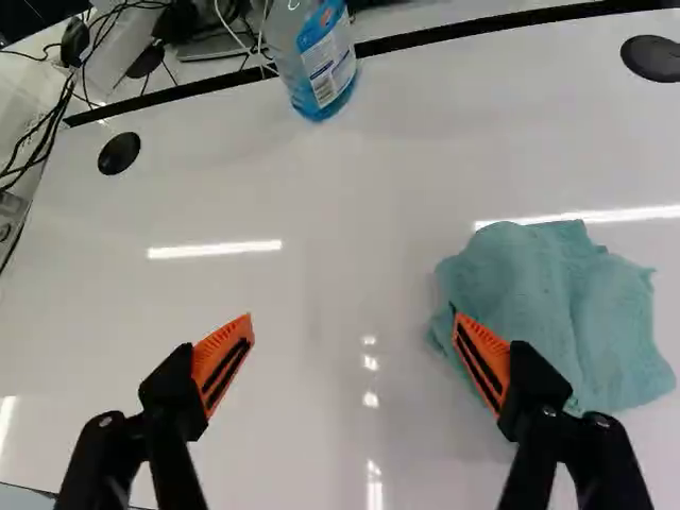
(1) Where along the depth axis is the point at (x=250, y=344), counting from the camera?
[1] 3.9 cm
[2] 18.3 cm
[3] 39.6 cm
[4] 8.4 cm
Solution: [2]
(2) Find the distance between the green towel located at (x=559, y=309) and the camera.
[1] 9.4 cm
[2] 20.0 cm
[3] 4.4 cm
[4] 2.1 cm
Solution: [2]
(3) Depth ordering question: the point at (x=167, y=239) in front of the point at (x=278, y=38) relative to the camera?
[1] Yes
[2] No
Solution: [2]
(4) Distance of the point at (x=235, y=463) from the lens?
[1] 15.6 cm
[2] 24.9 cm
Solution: [2]
